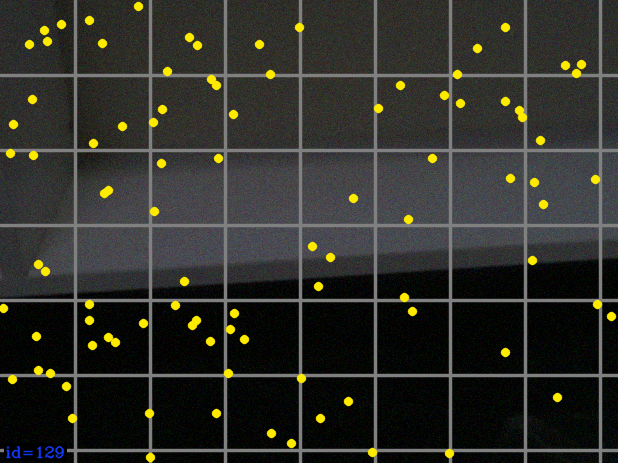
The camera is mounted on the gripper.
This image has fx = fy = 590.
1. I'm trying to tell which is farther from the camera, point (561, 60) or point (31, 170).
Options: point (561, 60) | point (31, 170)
point (561, 60)
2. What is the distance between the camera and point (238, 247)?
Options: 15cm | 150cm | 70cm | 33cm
33cm
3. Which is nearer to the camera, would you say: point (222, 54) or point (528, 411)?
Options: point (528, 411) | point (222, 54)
point (528, 411)
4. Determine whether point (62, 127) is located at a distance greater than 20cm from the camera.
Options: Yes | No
Yes
